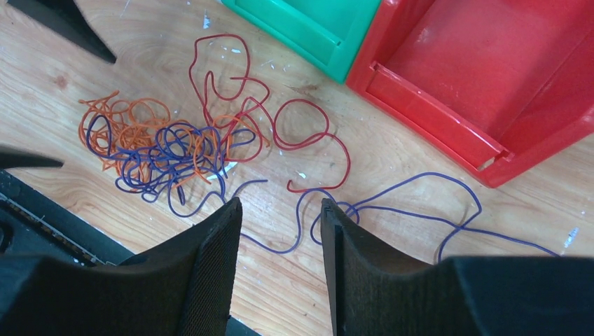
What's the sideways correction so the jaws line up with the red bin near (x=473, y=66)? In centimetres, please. 13.7 right
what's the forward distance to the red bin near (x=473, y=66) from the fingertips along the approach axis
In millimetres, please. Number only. 116
